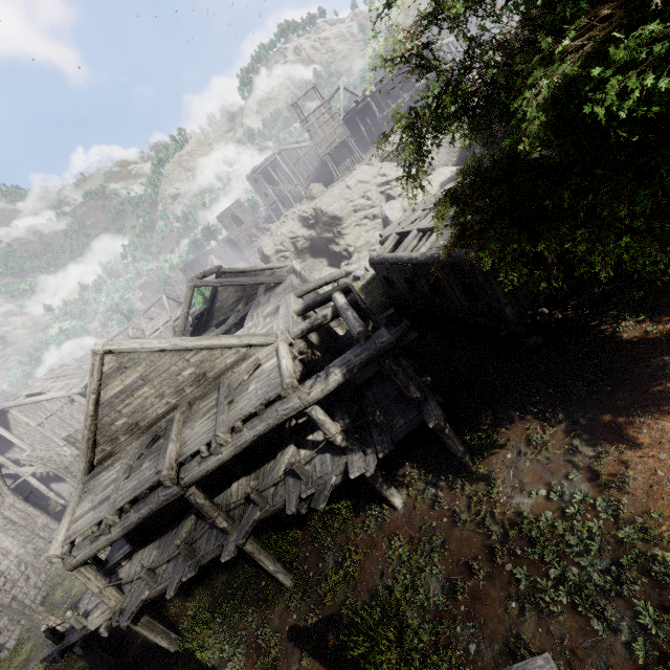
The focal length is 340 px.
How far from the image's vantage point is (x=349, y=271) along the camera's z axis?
1064 inches

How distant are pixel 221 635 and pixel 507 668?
11.5 metres

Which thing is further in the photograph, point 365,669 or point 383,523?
point 383,523

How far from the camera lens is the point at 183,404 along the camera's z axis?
10969mm

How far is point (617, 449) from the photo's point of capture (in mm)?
7719

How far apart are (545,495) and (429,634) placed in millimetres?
4084

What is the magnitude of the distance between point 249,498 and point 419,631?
18.6 ft

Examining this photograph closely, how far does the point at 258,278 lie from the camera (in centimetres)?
1897

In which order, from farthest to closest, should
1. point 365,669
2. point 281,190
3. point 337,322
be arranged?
1. point 281,190
2. point 337,322
3. point 365,669

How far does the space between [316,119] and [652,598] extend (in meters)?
39.2

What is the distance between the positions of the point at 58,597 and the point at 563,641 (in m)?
26.0

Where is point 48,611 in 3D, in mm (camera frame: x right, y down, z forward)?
(-16466, 15924, 19266)

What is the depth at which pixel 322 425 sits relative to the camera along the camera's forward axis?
905 cm

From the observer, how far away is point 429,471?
10.4 meters

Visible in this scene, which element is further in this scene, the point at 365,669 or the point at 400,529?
the point at 400,529

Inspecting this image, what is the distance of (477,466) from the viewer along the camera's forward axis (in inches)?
376

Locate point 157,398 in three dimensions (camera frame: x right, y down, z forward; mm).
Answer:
(-5798, 2069, 10945)

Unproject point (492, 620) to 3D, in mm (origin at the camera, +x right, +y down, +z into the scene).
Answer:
(3257, 5898, 6926)

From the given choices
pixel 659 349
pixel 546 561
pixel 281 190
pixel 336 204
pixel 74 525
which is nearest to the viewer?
pixel 546 561

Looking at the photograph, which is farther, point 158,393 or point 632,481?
point 158,393

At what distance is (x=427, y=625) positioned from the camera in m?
7.52

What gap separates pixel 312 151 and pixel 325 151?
66.1 ft

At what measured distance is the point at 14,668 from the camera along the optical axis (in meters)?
16.8
